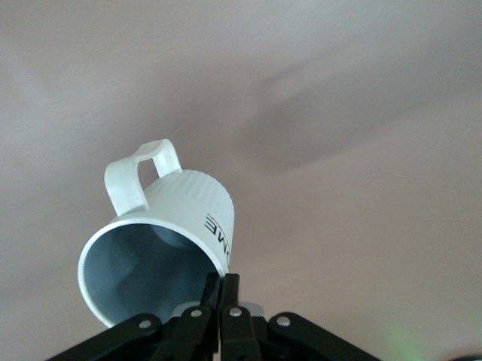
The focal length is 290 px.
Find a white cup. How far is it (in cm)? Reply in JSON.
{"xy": [146, 262], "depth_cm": 21.5}
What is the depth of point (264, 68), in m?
0.305
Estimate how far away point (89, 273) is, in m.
0.162
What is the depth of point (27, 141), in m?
0.345
